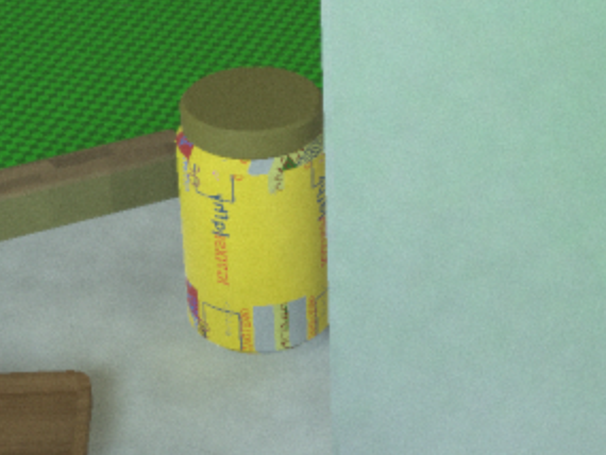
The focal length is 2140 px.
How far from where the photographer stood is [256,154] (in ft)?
3.16

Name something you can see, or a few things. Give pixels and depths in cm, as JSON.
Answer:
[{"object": "jar", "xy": [254, 209], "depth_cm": 97.6}]

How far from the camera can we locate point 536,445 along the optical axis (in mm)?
802

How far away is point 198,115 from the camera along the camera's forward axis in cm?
97.3

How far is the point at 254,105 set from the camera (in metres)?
0.98
